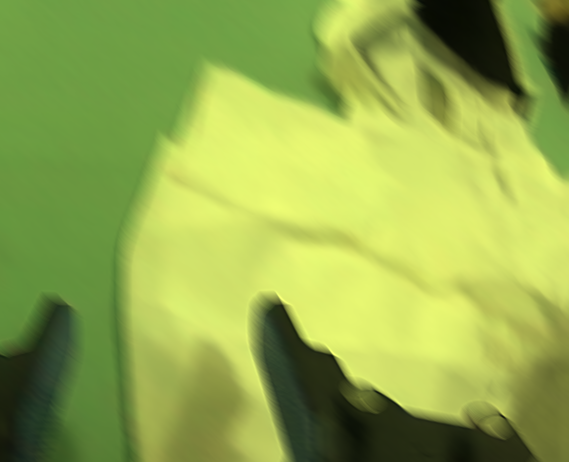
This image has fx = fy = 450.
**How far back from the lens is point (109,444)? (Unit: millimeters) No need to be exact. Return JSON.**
{"result_mm": 126}

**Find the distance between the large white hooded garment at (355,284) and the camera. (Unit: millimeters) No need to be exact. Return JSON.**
{"result_mm": 190}

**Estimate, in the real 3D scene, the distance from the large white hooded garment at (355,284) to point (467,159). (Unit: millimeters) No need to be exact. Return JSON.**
{"result_mm": 147}

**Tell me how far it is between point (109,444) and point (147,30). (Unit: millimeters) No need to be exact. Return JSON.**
{"result_mm": 204}

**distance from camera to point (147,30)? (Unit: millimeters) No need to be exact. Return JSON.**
{"result_mm": 220}

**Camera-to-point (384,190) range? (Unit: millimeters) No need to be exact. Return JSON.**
{"result_mm": 224}

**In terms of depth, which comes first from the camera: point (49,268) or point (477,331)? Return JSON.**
{"result": "point (49,268)"}

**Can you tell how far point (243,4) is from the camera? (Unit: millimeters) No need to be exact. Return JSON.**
{"result_mm": 275}

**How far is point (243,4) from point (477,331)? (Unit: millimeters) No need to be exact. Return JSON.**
{"result_mm": 244}

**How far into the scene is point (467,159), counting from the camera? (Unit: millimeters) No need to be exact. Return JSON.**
{"result_mm": 282}

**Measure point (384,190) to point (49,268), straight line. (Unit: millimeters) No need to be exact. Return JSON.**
{"result_mm": 159}

